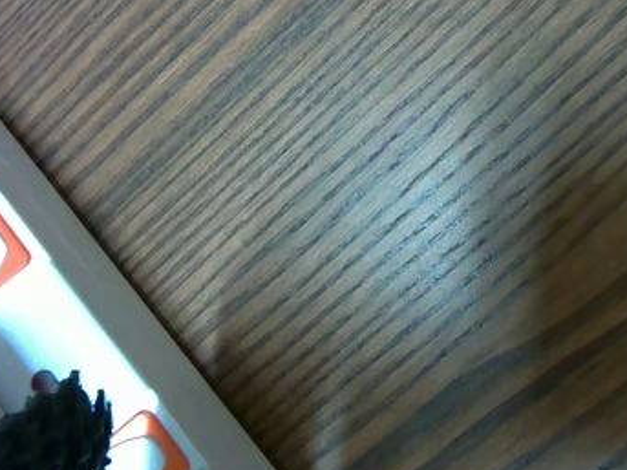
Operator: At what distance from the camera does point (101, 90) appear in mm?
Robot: Looks like 149 millimeters.
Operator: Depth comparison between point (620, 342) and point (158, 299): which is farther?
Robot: It's point (158, 299).
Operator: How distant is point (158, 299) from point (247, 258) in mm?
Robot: Roughly 25 millimeters in a straight line.
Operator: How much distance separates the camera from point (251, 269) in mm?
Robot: Depth: 137 millimeters.
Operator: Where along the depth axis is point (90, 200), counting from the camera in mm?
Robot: Somewhere near 151 millimeters.
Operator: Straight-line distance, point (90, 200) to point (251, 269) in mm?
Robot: Roughly 45 millimeters.
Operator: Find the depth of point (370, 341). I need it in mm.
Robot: I'd say 128 millimeters.
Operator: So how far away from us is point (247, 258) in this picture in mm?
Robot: That's 137 millimeters.
